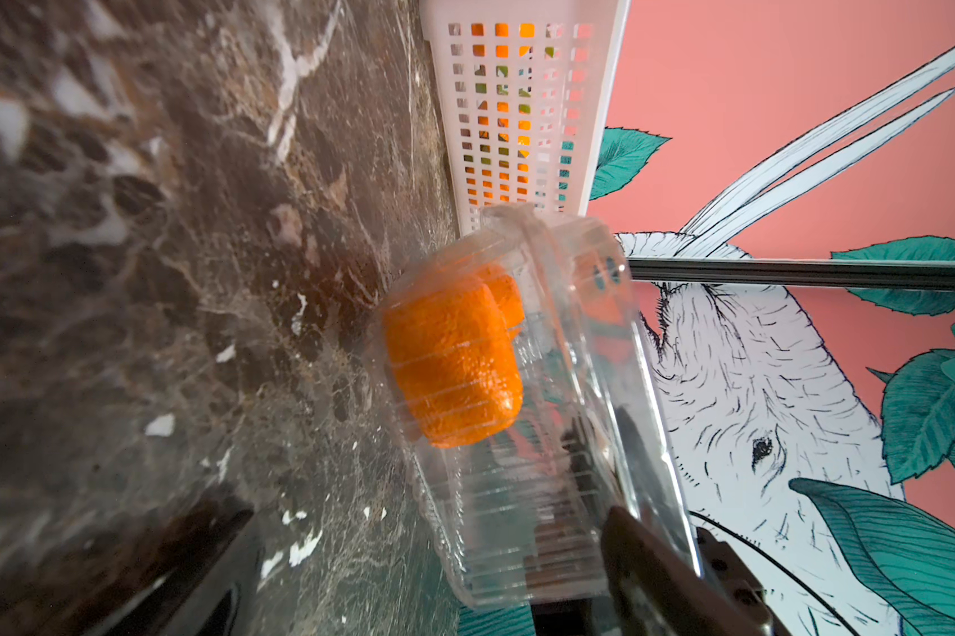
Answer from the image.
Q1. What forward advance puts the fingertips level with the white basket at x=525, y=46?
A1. 18.4 cm

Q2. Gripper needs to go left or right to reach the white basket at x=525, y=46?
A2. right

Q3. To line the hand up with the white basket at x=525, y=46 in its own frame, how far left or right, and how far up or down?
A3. 5.4 cm to the right and 11.7 cm up

